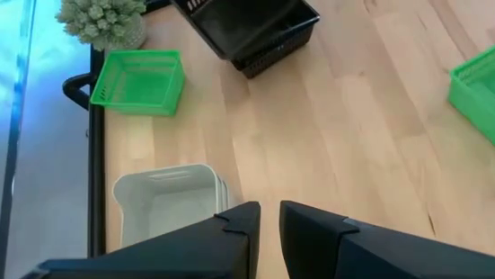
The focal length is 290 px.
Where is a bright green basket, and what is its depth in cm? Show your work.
Position in the image: (137, 89)
Edges: (98, 79), (182, 83)
Apparent span = sqrt((182 - 98)^2 + (83 - 79)^2) = 84 px
Actual span: about 15.9 cm
Depth = focal length * actual span / apparent span = 290 * 15.9 / 84 = 54.9 cm
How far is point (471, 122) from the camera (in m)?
0.416
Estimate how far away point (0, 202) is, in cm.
152.1
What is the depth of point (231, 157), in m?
0.491
